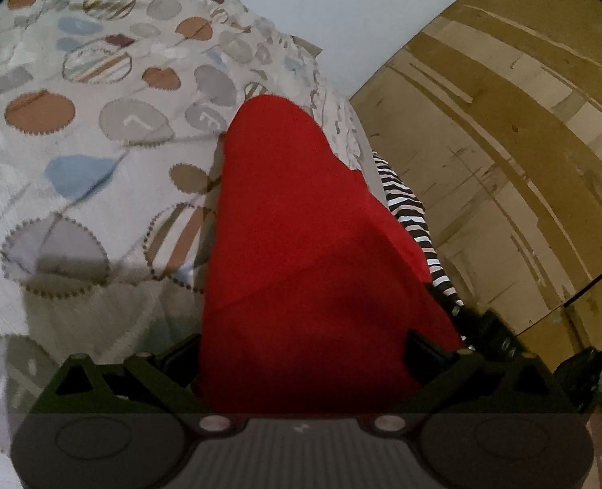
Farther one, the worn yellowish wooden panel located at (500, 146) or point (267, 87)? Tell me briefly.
The farther one is the worn yellowish wooden panel located at (500, 146).
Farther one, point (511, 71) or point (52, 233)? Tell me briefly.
The farther one is point (511, 71).
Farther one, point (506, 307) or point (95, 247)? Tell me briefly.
The farther one is point (506, 307).
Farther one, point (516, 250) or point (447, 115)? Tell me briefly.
The farther one is point (447, 115).
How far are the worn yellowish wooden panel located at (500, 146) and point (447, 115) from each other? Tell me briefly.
About 264mm apart.
